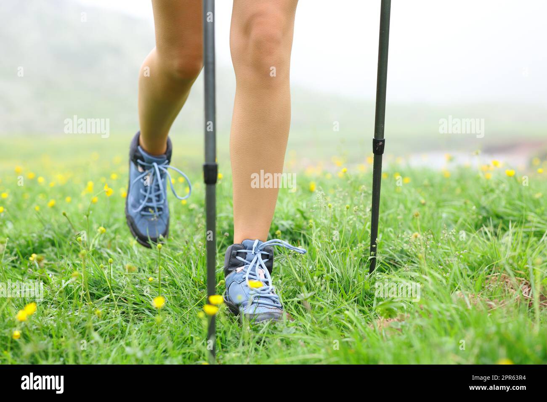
So how far away from us is the blue hiking shoe @ (149,194) in this picture? Use cm.
135 cm
